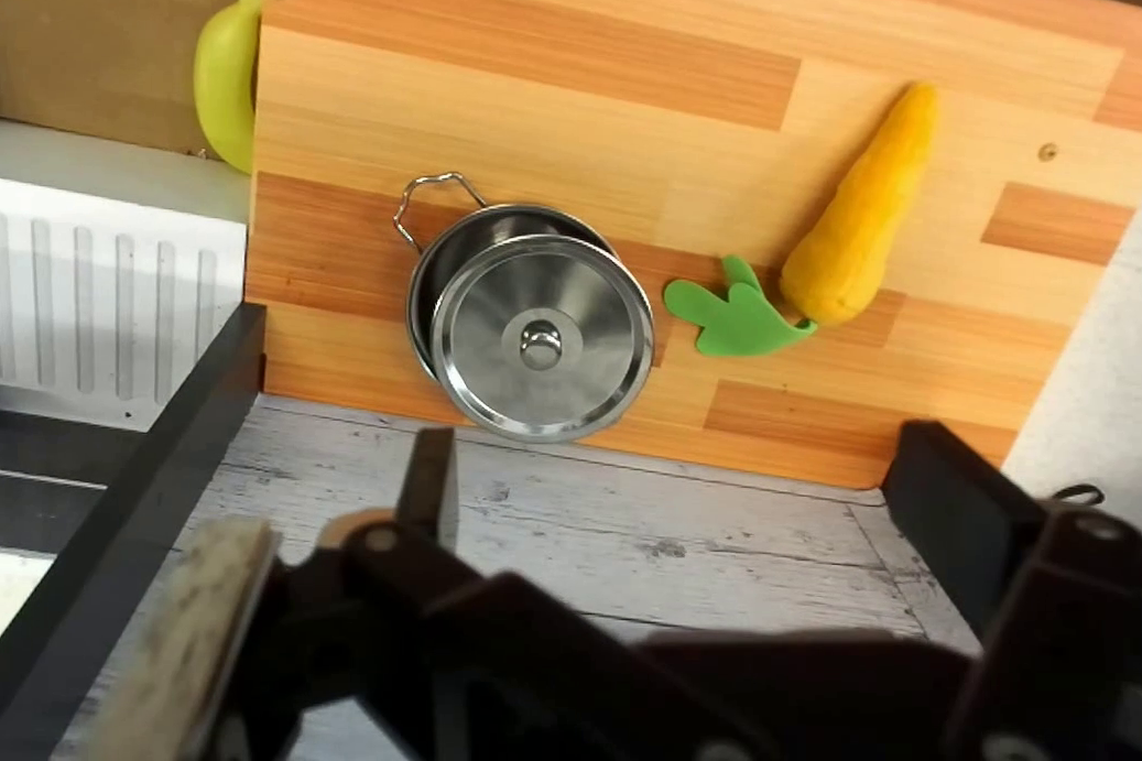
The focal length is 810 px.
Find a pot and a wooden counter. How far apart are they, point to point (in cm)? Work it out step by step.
Pot: at (481, 237), depth ≈ 33.8 cm
Wooden counter: at (553, 88), depth ≈ 33.7 cm
Offset across the image ≈ 6.9 cm
Depth offset = 33.8 − 33.7 = 0.1 cm
Distance = √(offset across the image² + depth offset²) = √(6.9² + 0.1²) = 6.9 cm
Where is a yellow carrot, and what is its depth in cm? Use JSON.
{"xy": [862, 210], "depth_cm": 33.2}
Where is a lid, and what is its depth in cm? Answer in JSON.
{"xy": [542, 338], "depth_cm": 34.1}
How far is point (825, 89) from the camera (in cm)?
34.0
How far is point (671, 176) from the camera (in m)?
0.355
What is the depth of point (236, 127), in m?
0.419
